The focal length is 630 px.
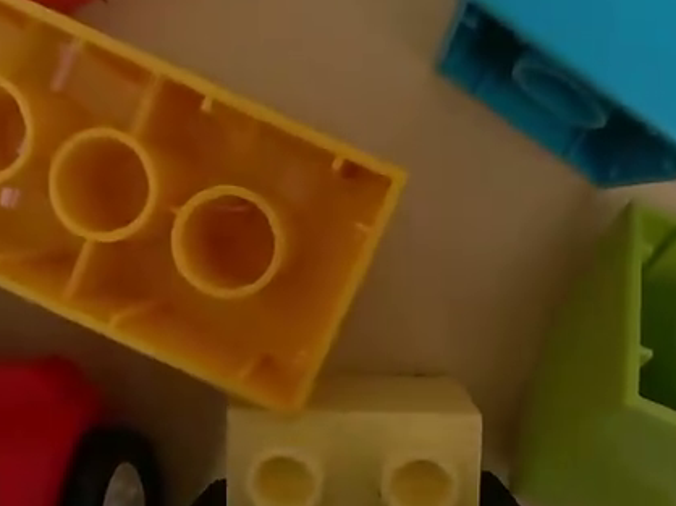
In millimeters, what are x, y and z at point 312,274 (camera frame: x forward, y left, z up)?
(78, 3, -3)

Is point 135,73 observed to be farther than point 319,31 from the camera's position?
No

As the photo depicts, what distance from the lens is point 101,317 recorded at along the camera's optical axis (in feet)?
0.245

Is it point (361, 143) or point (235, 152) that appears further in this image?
point (361, 143)

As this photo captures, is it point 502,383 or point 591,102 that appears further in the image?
point 502,383

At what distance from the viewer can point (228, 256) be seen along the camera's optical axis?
0.080 m

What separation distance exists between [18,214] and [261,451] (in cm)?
4.3

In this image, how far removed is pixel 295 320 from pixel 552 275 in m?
0.043

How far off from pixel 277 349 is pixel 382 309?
25 millimetres

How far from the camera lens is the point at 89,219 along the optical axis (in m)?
0.076

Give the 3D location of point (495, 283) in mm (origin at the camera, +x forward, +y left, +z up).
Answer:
(98, -25, -5)

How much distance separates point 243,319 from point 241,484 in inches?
0.80

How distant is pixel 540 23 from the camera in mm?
67

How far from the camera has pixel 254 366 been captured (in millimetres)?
77

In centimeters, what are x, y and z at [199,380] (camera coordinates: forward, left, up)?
(10.2, 2.2, -2.1)

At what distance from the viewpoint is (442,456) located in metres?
0.077

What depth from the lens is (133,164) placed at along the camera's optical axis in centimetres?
7.9

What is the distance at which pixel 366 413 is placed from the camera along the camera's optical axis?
0.252 ft

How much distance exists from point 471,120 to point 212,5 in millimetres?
43

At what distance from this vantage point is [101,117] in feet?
0.266

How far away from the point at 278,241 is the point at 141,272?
2.0cm
